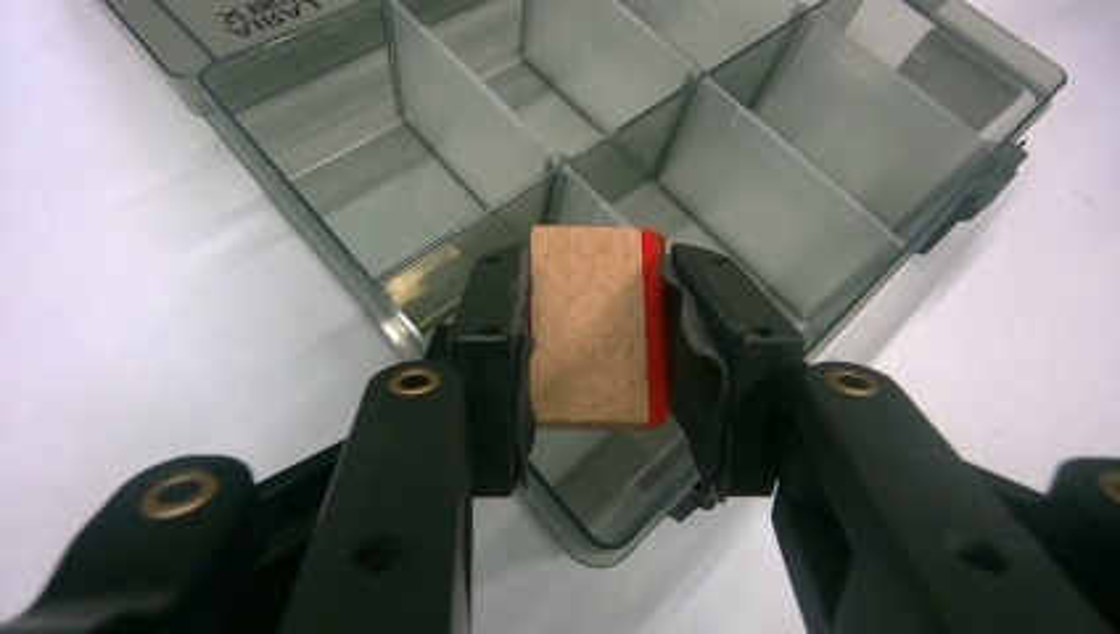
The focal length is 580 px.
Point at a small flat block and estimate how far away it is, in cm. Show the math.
Position in the image: (590, 328)
Edge pixels: (598, 227), (601, 425)
Span in pixels = sqrt((601 - 598)^2 + (425 - 227)^2) = 198 px
Actual span: about 3.3 cm
Depth = focal length * actual span / span in pixels = 580 * 3.3 / 198 = 9.7 cm
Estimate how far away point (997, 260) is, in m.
0.189
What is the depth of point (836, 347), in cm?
16.5
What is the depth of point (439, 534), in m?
0.052
